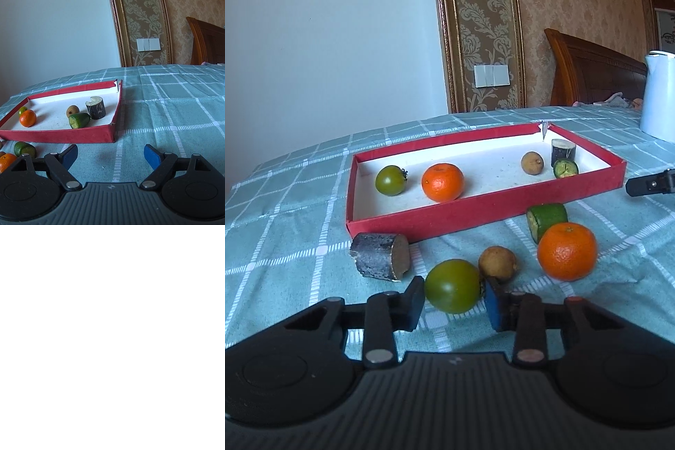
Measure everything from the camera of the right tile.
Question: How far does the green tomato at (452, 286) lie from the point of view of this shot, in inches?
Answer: 5.4

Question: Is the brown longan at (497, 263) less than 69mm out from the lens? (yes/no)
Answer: No

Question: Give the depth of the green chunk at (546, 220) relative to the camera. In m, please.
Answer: 0.190

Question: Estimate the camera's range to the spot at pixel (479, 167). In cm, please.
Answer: 33.9

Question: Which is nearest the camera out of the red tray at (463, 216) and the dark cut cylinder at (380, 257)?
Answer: dark cut cylinder

